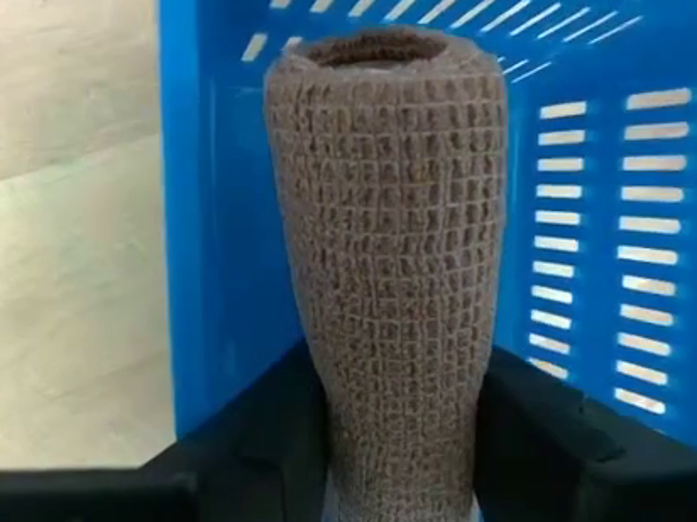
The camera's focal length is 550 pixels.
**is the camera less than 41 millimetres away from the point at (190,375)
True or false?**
false

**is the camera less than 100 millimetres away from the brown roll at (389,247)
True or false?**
true

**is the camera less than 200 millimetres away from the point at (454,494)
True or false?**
true

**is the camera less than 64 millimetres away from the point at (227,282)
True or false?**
false

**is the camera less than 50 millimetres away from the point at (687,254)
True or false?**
false

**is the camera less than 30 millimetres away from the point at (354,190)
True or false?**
false

